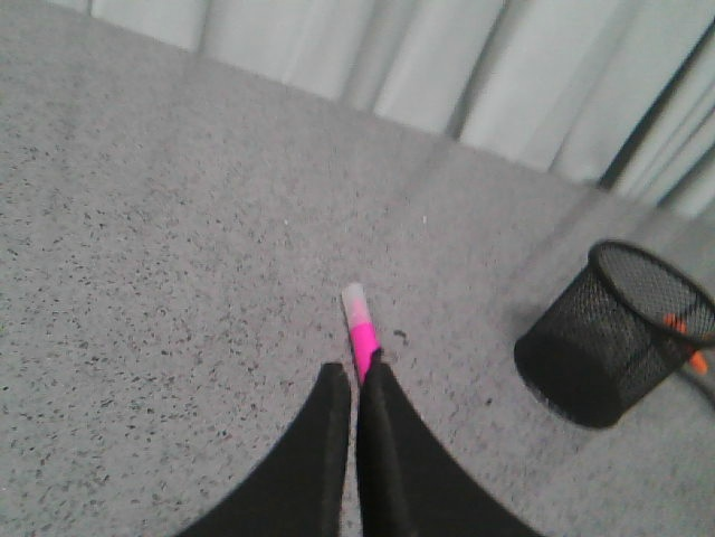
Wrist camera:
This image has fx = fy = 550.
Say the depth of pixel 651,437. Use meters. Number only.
0.374
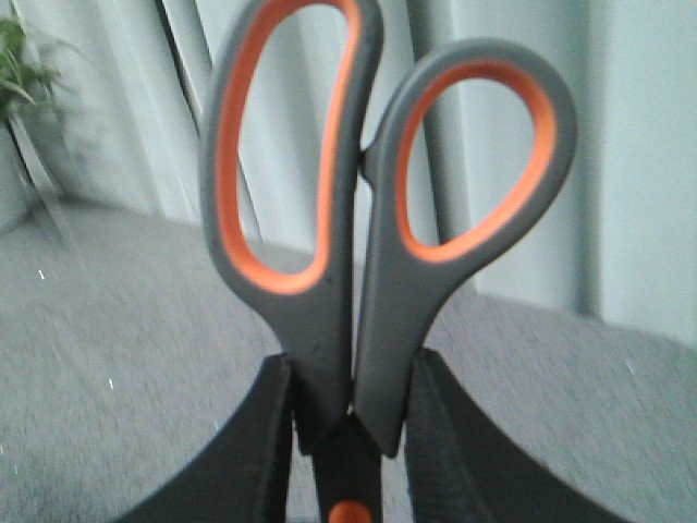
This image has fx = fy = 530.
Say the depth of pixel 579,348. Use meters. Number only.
0.458
